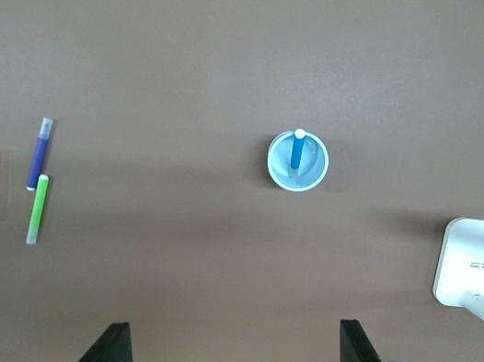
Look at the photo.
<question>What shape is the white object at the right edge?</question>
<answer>It looks like a rectangle with rounded corners, partly cut off by the photo's edge.</answer>
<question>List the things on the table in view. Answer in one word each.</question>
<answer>Markers, cup, box</answer>
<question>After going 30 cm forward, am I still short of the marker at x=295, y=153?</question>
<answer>yes</answer>
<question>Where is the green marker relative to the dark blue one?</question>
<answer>The green marker is next to the dark blue marker, just below it in the photo.</answer>
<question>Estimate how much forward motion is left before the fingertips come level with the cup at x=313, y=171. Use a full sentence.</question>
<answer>The remaining forward travel before the fingers are even with the cup at x=313, y=171 is 43.2 cm.</answer>
